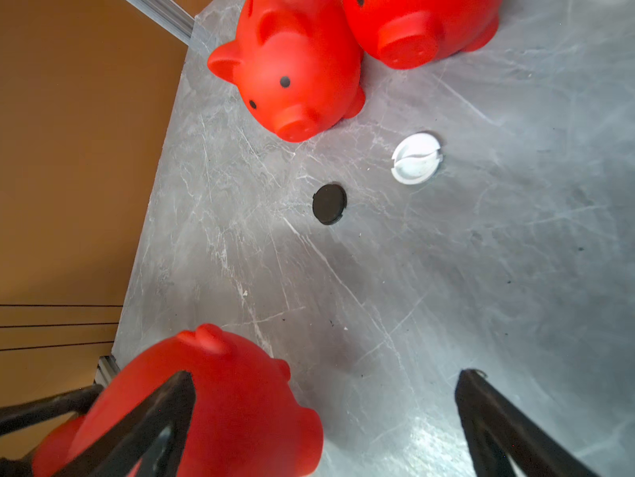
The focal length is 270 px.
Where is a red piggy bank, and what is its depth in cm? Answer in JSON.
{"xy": [291, 60], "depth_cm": 18.0}
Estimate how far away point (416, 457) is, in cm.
16.2
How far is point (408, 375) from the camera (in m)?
0.17
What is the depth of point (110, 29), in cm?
54.0
